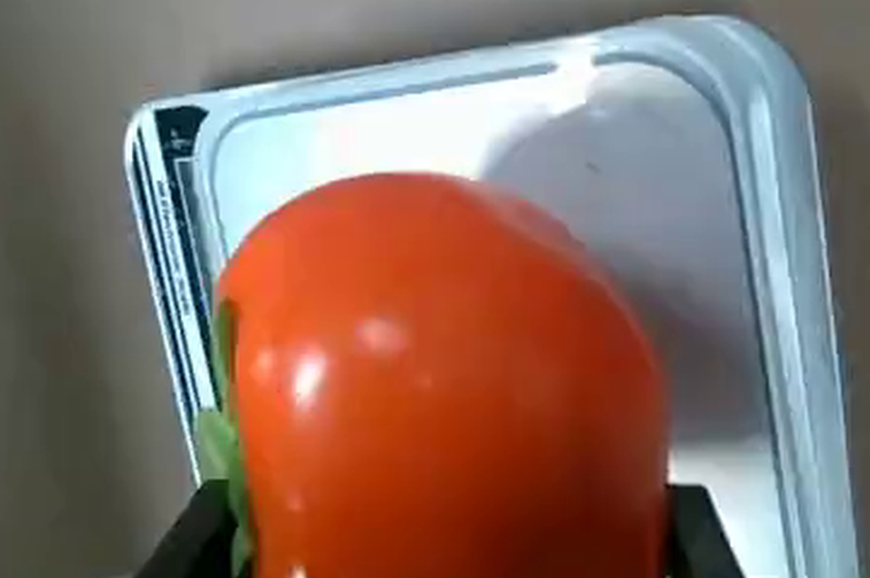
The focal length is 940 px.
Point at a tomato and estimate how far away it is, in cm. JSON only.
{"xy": [451, 403], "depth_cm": 12.0}
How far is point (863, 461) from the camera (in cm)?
20.0
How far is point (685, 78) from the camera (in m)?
0.164
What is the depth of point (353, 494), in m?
0.119
